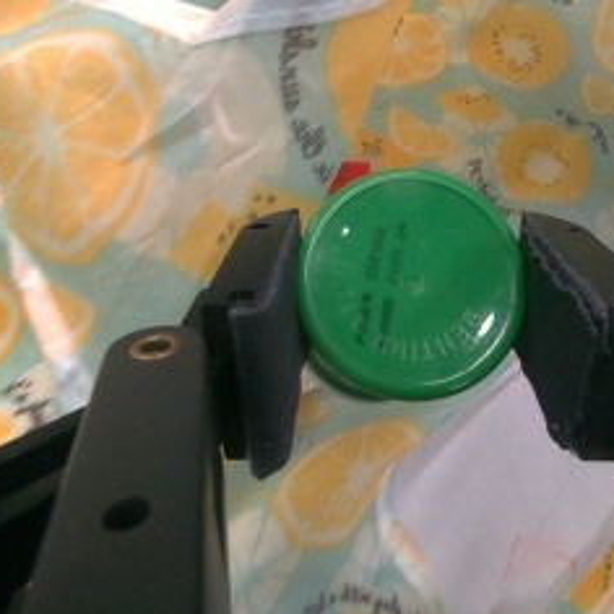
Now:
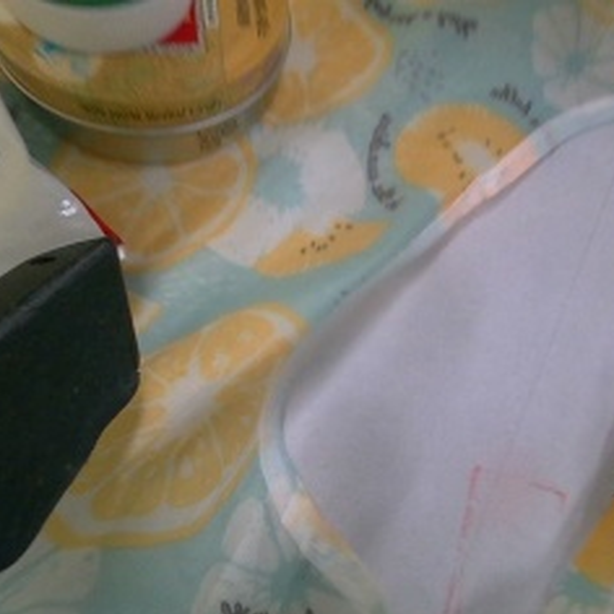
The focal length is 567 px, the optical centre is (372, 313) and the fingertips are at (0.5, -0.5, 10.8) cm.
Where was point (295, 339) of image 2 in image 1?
[418, 442]
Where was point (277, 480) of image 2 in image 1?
[383, 515]
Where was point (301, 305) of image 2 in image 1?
[423, 421]
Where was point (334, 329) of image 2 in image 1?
[440, 435]
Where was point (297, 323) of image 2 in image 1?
[421, 434]
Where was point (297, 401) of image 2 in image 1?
[406, 472]
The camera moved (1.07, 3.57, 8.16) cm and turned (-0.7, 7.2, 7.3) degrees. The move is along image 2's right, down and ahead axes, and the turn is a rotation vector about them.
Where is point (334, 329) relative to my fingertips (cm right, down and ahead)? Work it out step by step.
Same point in image 1: (440, 435)
Lens distortion: small
Corrected for the turn = (440, 435) rotated by (0.7, -7.2, -7.3) degrees = (383, 422)
Parallax in y = 422 − 329 = 93 px
Pixels from centre = 422 − 313 = 109 px
Depth = (focal length × move down − pixels from centre × move ahead) / parallax = (567 × 3.57 − 109 × 8.16) / 93 = (2024.19 − 889.44) / 93 = 1134.75 / 93 = 12.2 cm
Right of the camera = (x − centre x) × depth / focal length = (334 − 372) × 12.2 / 567 = -0.8 cm
Down from the camera = (y − centre y) × depth / focal length = (329 − 313) × 12.2 / 567 = 0.3 cm
From the fingertips = (right, down, depth) − fingertips = (-0.8, 0.3, 12.2) − (0.5, -0.5, 10.8) = (-1.3, 0.8, 1.4) cm
Between the fingers? maybe
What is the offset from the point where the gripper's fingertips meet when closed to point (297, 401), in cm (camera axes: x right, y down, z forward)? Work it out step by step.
Same point in image 1: (406, 472)
Lens distortion: small
Corrected for the turn = (406, 472) rotated by (0.7, -7.2, -7.3) degrees = (354, 463)
Parallax in y = 463 − 401 = 62 px
Pixels from centre = 463 − 313 = 150 px
Depth = (focal length × move down − pixels from centre × move ahead) / parallax = (567 × 3.57 − 150 × 8.16) / 62 = (2024.19 − 1224) / 62 = 800.19 / 62 = 12.9 cm
Right of the camera = (x − centre x) × depth / focal length = (297 − 372) × 12.9 / 567 = -1.7 cm
Down from the camera = (y − centre y) × depth / focal length = (401 − 313) × 12.9 / 567 = 2.0 cm
From the fingertips = (right, down, depth) − fingertips = (-1.7, 2.0, 12.9) − (0.5, -0.5, 10.8) = (-2.2, 2.5, 2.1) cm
Between the fingers? no
